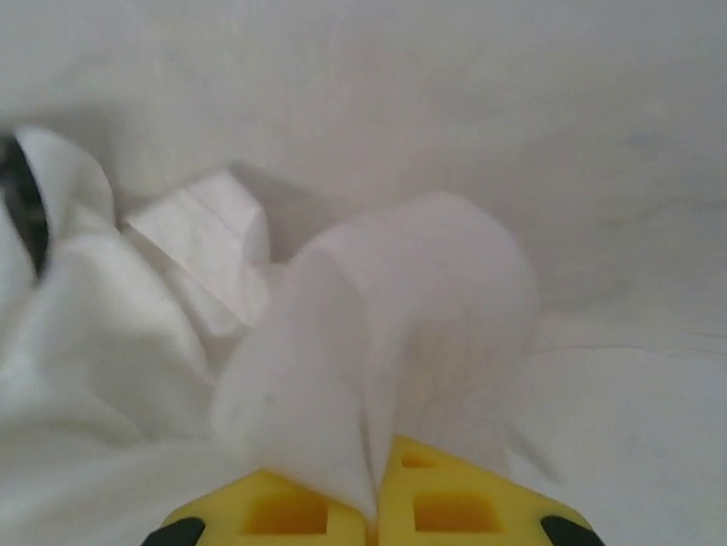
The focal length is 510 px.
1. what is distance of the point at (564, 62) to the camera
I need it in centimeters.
about 19.0 centimeters
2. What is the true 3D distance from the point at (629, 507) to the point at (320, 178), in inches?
about 6.3 inches
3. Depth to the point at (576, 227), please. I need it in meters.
about 0.184 meters
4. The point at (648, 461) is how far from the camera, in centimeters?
about 17.5 centimeters
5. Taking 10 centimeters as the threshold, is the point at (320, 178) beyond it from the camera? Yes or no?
yes
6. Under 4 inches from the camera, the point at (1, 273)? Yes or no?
no
